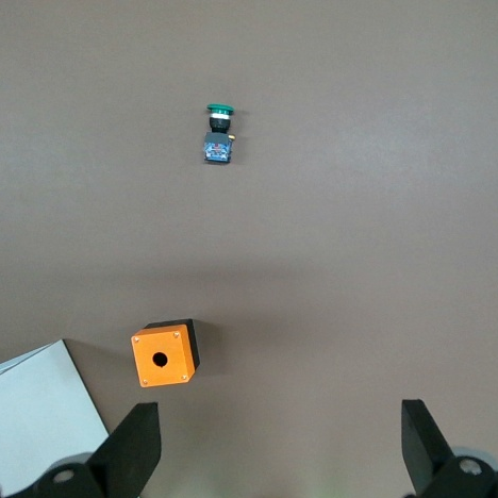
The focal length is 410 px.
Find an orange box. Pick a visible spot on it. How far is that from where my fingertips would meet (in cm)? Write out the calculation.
Where the fingertips would meet: pixel (280, 406), depth ≈ 16.4 cm
Orange box: pixel (164, 346), depth ≈ 58.5 cm
Ahead = object depth - fingertip depth = 58.5 - 16.4 = 42.1 cm
Right of the fingertips ≈ -19.3 cm
Down from the fingertips ≈ 6.8 cm
Distance = √(ahead² + right² + down²) = √(42.1² + (-19.3)² + 6.8²) = 46.8 cm
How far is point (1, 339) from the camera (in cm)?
65.0
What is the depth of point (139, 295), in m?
0.640
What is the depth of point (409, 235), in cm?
62.3
